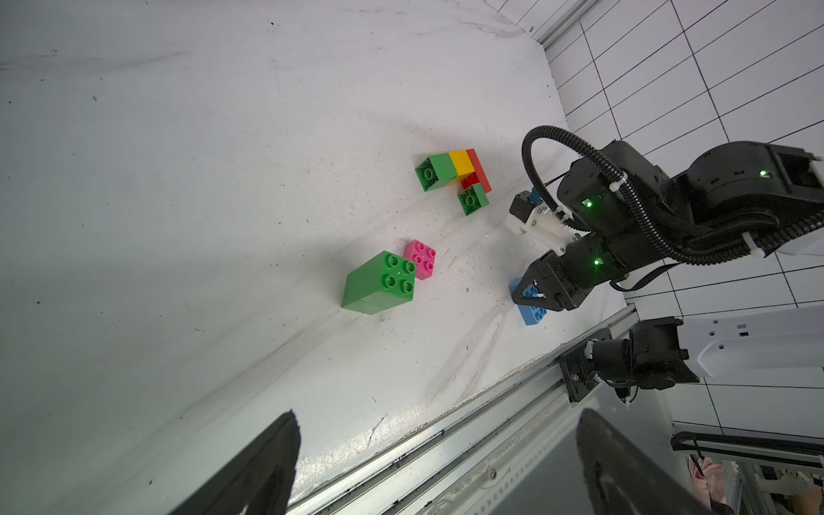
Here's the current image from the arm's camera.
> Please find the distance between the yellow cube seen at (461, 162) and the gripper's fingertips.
34.8 centimetres
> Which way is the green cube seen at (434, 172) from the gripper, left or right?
right
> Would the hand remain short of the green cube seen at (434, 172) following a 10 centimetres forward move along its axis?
yes
